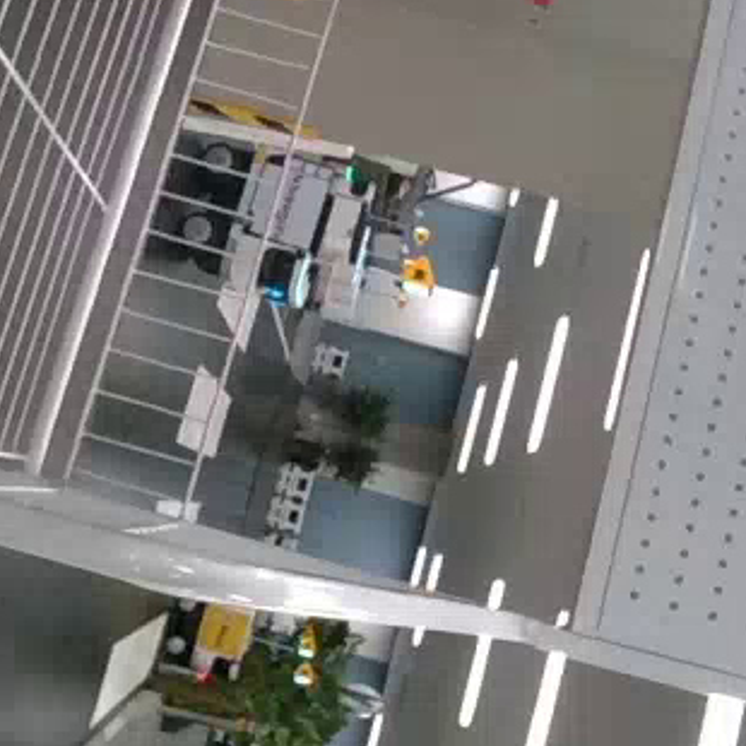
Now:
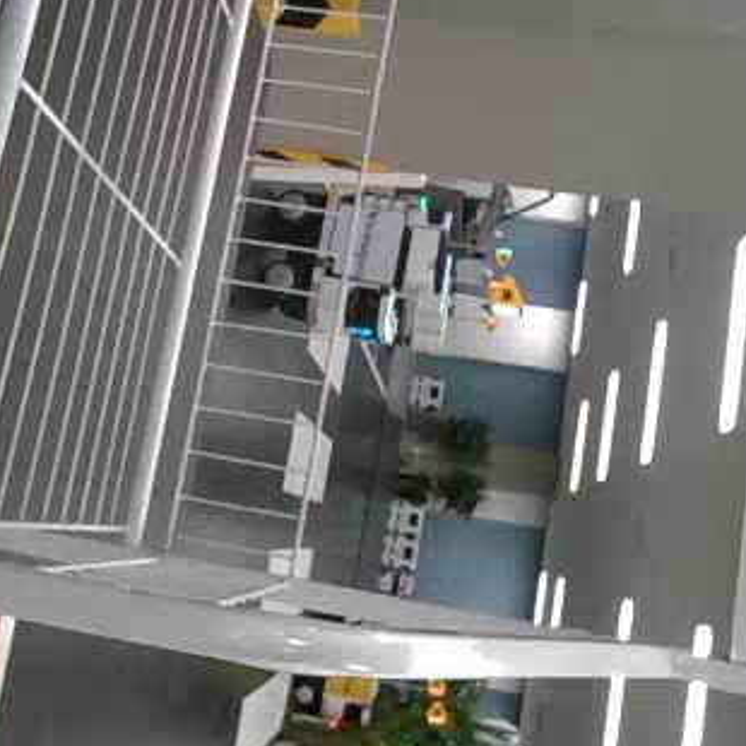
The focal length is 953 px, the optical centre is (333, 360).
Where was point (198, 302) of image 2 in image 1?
[119, 249]
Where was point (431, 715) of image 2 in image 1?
[299, 676]
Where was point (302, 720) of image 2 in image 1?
[170, 670]
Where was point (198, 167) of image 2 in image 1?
[133, 118]
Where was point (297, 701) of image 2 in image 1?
[167, 651]
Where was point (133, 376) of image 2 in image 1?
[49, 313]
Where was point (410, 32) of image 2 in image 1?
[355, 14]
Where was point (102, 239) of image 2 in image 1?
[35, 179]
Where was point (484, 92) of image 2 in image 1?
[419, 74]
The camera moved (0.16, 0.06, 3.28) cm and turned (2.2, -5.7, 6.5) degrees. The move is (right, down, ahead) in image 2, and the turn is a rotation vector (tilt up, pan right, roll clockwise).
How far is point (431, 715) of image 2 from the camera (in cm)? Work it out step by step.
In image 1: (299, 676)
Lens distortion: small
Without the rotation = (299, 676) rotated by (-2.2, 5.7, -6.5) degrees = (433, 715)
Disparity in x = 433 − 431 = 2 px, too small to triangulate
Estimated depth ≈ 833.1 cm
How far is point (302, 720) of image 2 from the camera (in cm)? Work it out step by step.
In image 1: (170, 670)
Lens distortion: small
Without the rotation = (170, 670) rotated by (-2.2, 5.7, -6.5) degrees = (303, 719)
Disparity in x = 303 − 302 = 1 px, too small to triangulate
Estimated depth ≈ 811.4 cm
